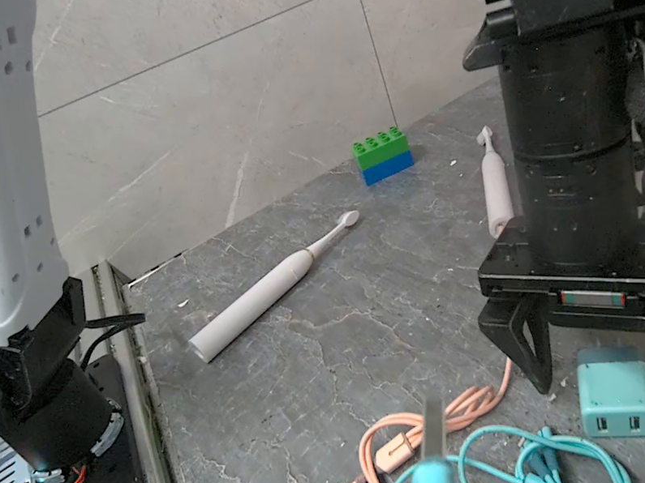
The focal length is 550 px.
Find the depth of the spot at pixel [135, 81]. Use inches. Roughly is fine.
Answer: 28 in.
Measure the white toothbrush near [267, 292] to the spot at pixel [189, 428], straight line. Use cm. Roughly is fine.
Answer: 13 cm.
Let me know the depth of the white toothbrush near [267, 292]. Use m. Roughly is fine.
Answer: 0.53 m.
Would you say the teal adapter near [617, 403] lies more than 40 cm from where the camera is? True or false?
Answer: False.
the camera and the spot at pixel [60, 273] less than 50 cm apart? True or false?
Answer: True.
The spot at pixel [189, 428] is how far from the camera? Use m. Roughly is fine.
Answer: 0.45 m.
